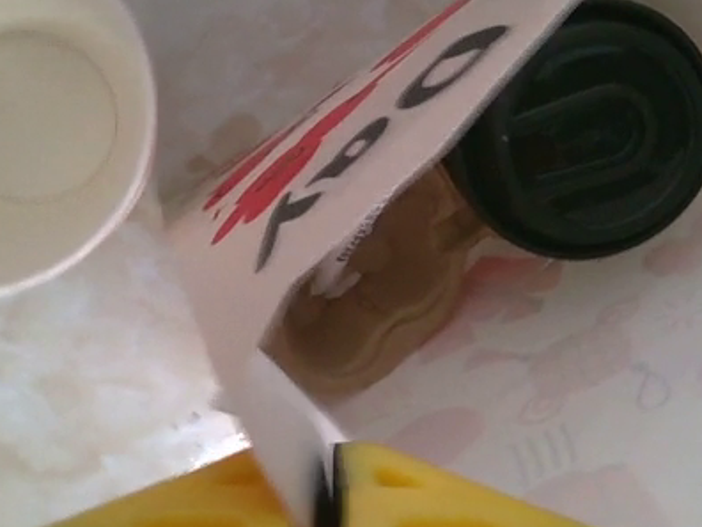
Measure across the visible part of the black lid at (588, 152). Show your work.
True size: about 9.0 cm
Edge pixels: (509, 238), (692, 42)
Size in pixels = sqrt((692 - 509)^2 + (238 - 42)^2) = 268 px
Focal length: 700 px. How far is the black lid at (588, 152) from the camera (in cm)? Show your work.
Depth = focal length * true size / size in pixels = 700 * 9.0 / 268 = 23.5 cm
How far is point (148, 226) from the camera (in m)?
0.321
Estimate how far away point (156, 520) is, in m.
0.071
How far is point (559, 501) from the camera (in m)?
0.195
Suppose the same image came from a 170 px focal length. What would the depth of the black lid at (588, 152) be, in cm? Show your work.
Depth = focal length * true size / size in pixels = 170 * 9.0 / 268 = 5.7 cm
